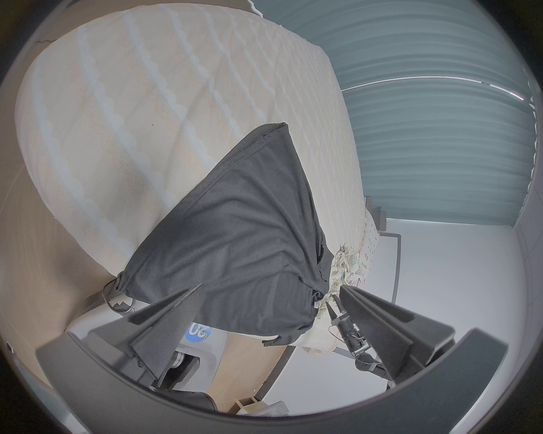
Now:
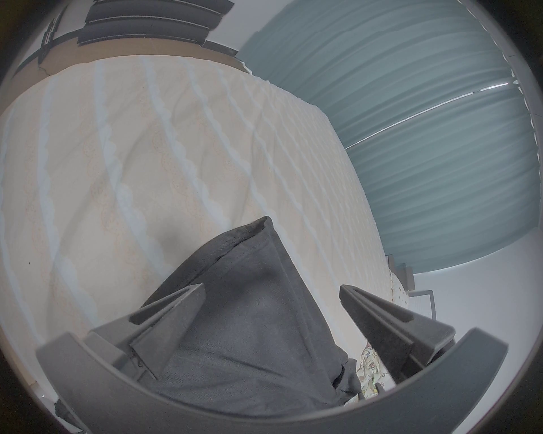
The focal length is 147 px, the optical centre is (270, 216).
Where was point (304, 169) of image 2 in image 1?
[305, 100]
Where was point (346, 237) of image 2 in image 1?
[330, 157]
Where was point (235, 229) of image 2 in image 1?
[270, 124]
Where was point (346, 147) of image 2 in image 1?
[343, 89]
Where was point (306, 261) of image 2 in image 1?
[303, 158]
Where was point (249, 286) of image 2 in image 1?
[276, 155]
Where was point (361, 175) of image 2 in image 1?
[353, 118]
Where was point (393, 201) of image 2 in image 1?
[379, 147]
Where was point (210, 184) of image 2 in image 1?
[255, 98]
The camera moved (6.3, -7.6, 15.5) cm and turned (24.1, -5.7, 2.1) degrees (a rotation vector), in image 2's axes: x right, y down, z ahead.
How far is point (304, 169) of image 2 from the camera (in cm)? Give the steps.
Match in image 1: (305, 100)
Lens distortion: too large to triangulate
Estimated depth ≈ 34.3 cm
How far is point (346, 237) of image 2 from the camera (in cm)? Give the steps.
Match in image 1: (330, 157)
Lens distortion: too large to triangulate
Estimated depth ≈ 42.2 cm
